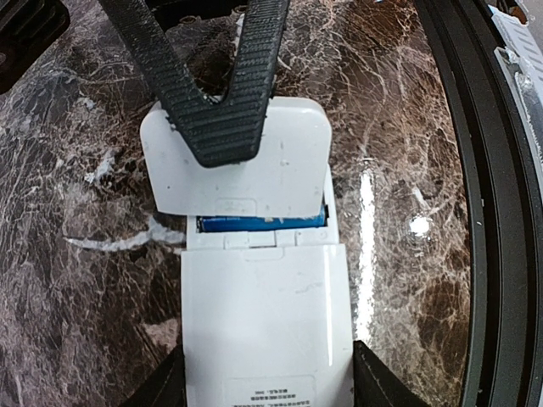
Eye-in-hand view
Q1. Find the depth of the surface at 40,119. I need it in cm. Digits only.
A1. 13

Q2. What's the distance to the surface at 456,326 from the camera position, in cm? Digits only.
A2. 10

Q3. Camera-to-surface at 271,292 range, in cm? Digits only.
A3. 9

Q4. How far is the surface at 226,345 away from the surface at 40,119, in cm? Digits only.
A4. 16

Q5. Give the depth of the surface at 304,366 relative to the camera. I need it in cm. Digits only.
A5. 8

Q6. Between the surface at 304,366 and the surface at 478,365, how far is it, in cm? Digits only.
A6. 8

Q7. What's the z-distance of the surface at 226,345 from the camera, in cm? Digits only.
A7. 8

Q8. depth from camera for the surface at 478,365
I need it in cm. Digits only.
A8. 9

